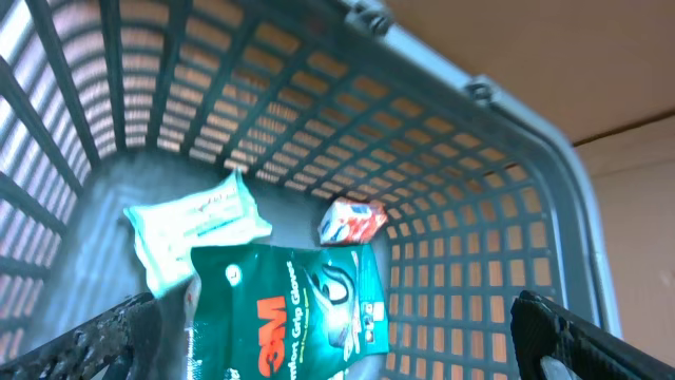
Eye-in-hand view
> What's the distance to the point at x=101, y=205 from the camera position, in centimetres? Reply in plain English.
Relative to the camera, the point at x=101, y=205 sits at a depth of 30.4 cm.
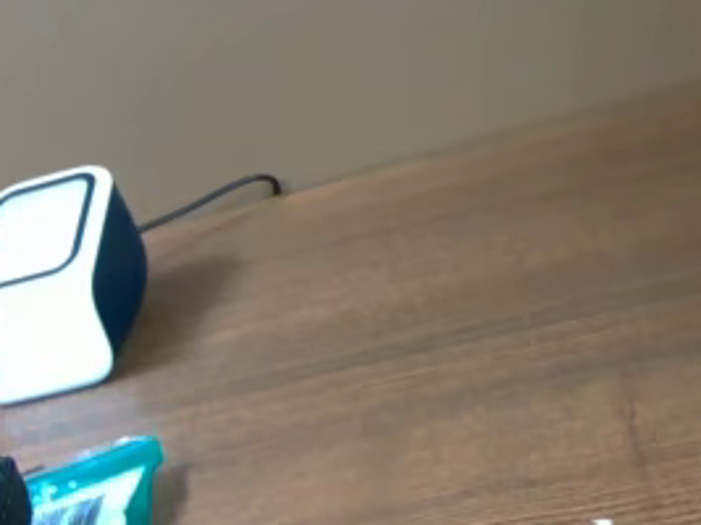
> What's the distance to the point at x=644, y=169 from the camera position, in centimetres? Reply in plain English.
Relative to the camera, the point at x=644, y=169 sits at a depth of 50.4 cm.
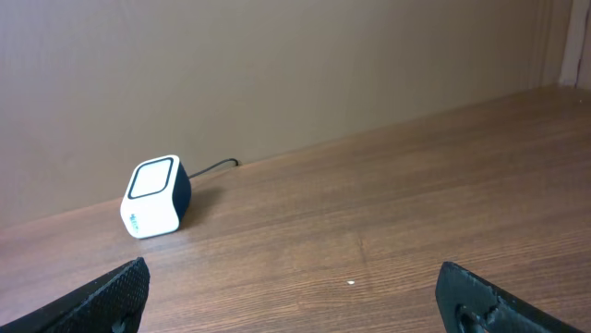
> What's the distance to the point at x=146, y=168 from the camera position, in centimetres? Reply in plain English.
Relative to the camera, the point at x=146, y=168 sits at a depth of 51.9 cm.
